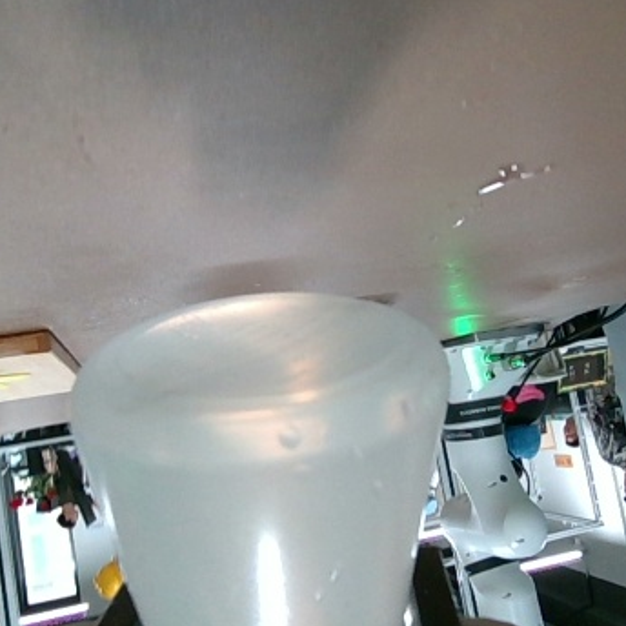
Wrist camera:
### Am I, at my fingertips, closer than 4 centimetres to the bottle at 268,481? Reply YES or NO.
NO

